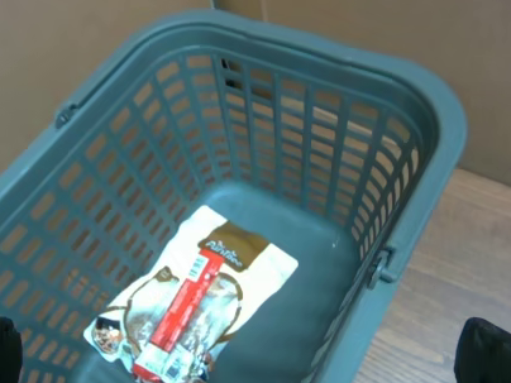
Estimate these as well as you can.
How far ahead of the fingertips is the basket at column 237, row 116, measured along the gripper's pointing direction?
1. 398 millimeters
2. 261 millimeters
1
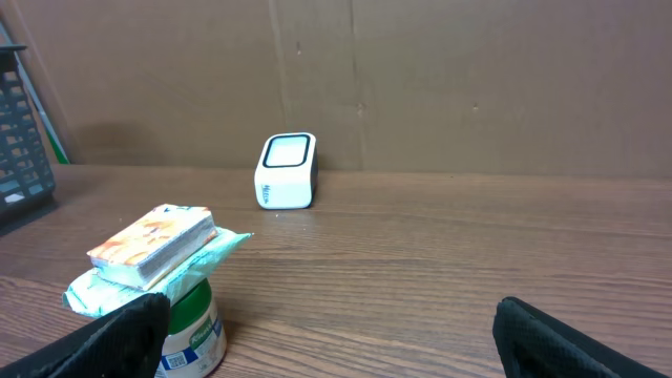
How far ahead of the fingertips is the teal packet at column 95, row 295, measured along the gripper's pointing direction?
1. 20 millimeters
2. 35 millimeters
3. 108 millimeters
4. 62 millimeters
3
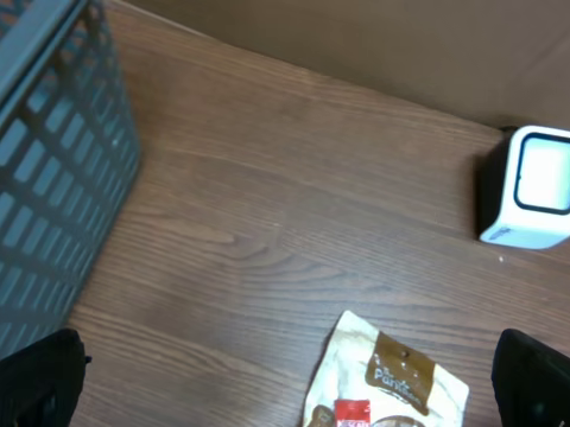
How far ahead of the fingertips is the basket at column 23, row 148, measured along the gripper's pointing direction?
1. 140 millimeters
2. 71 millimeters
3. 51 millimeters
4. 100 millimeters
1
